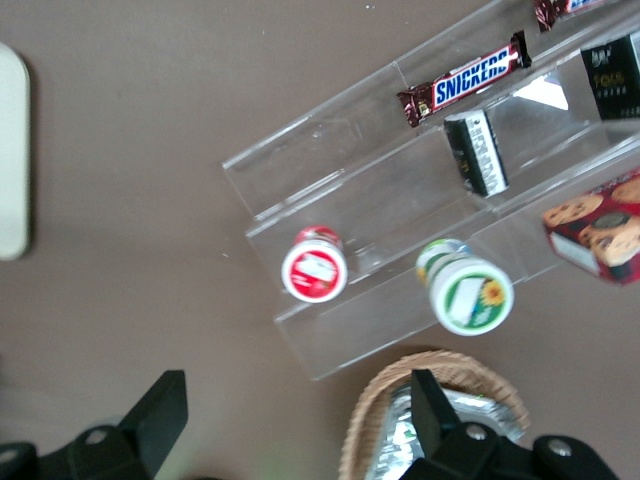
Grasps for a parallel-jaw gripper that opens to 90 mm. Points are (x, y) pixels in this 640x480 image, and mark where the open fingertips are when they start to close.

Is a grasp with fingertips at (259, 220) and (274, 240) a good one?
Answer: No

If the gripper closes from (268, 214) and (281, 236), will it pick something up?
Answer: No

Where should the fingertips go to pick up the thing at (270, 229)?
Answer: [[260, 216], [272, 242]]

